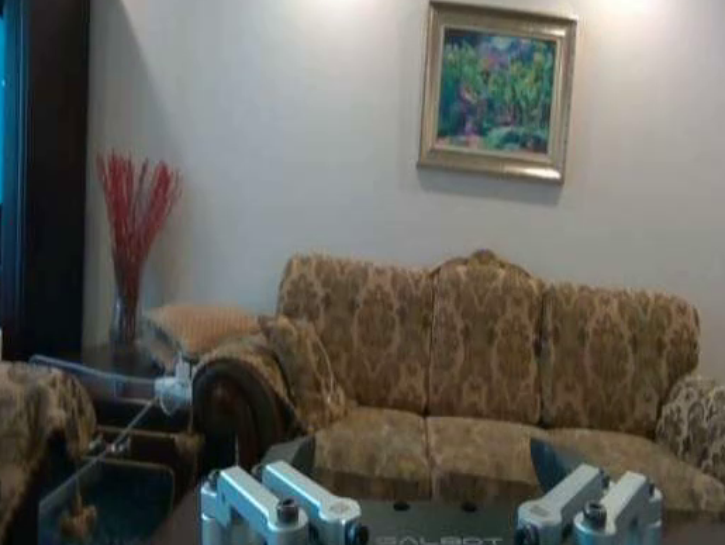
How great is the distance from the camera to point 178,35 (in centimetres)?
256.2

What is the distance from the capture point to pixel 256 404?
1596mm

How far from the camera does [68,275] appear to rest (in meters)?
2.472

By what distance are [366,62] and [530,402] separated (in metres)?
1.538

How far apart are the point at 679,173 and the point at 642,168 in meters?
0.195

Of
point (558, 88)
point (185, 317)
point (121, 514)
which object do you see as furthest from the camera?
point (558, 88)

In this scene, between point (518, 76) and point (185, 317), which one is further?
point (518, 76)

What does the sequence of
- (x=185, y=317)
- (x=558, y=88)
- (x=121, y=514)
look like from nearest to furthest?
(x=121, y=514), (x=185, y=317), (x=558, y=88)

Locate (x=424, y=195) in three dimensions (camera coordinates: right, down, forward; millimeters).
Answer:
(330, -309, 2426)

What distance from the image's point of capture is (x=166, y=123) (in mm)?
2559

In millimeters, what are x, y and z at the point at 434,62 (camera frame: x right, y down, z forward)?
(376, -822, 2395)

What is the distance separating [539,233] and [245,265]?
1.572 meters

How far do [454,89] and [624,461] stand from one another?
156.0cm

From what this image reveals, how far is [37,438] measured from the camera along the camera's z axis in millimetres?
1109

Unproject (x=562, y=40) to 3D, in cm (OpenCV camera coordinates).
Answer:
(103.6, -90.5, 231.8)

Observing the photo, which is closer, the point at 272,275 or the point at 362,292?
the point at 362,292

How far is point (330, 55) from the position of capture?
2.476 meters

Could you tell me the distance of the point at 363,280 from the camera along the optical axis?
2.169m

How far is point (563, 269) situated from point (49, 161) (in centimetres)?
259.0

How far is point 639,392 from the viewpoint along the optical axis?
1959 mm

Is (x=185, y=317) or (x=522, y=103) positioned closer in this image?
(x=185, y=317)

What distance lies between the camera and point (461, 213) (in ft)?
7.906

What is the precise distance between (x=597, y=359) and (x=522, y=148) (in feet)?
2.981
